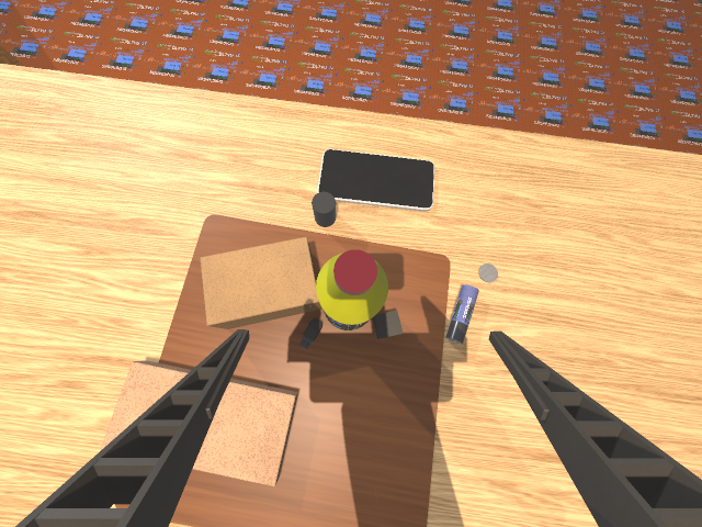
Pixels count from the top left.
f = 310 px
Input: How far away from the viewer does the box seen at (259, 283) sit? Answer in a sentence.
Output: The z-distance from the camera to the box seen at (259, 283) is 33.1 centimetres.
Input: Is the coin seen at (488, 272) less than 17 centimetres out from the lens? Answer yes or no.
Output: No
Input: How far away does the bottle seen at (352, 281) sit from the point where this was shot? Answer in a sentence.
Output: Relative to the camera, the bottle seen at (352, 281) sits at a depth of 21.0 centimetres.
Input: Let me know whether the USB stick seen at (310, 333) is farther from the camera than 60 centimetres. Answer yes or no.
Output: No
Input: Estimate how far from the lens pixel (584, 293) is. Answer in a sentence.
Output: The estimated depth of pixel (584, 293) from the camera is 40.9 centimetres.
Input: At what distance from the camera does the battery seen at (462, 314) appear? Answer in a sentence.
Output: The battery seen at (462, 314) is at a depth of 37.4 centimetres.
Input: At what distance from the camera does the cylinder seen at (324, 209) appear? Answer in a sentence.
Output: The estimated depth of the cylinder seen at (324, 209) from the camera is 37.8 centimetres.
